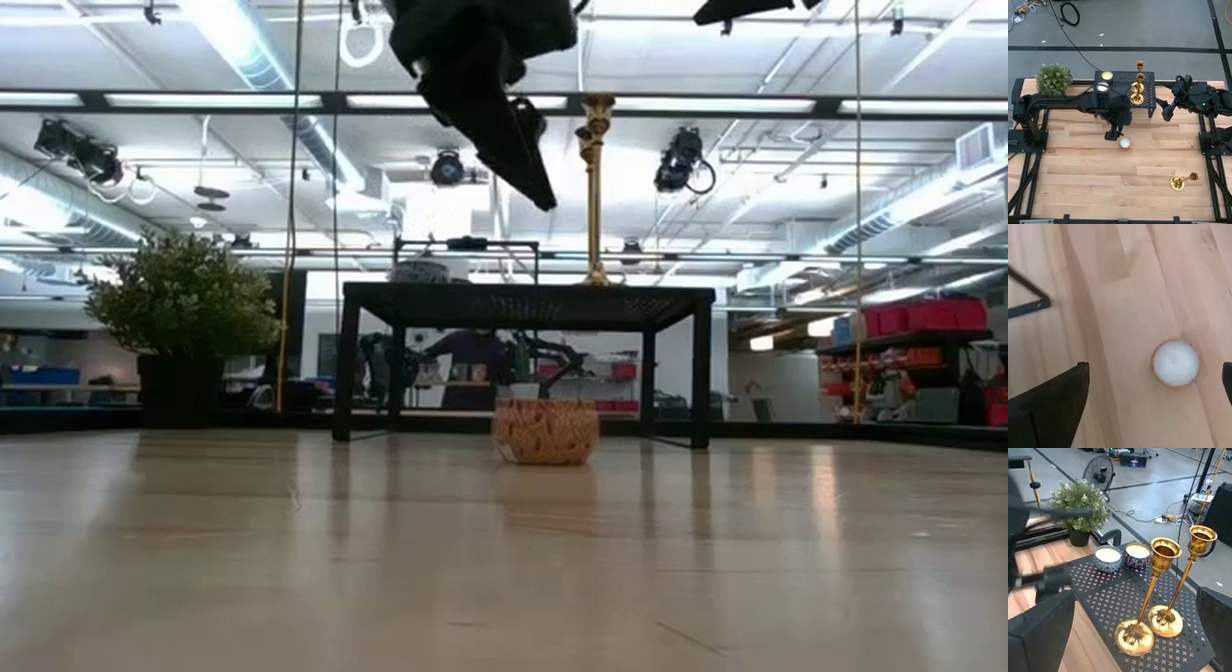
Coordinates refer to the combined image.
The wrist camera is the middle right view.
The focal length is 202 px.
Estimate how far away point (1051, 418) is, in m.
0.068
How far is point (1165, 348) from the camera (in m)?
0.252
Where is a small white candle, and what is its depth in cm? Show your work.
Position in the image: (1175, 362)
Edges: (1175, 339), (1175, 386)
Apparent size = 386 - 339 = 47 px
Real size ~ 5.7 cm
Distance from the camera = focal length * real size / apparent size = 202 * 5.7 / 47 = 24.5 cm
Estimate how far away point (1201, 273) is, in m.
0.301
